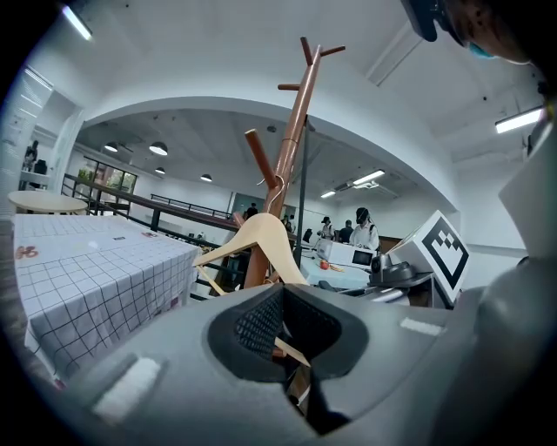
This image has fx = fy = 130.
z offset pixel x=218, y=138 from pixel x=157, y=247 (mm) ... 2557
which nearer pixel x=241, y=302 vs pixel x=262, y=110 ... pixel x=241, y=302
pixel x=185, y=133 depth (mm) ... 2934
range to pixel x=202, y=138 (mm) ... 3170
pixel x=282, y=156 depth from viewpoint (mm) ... 209
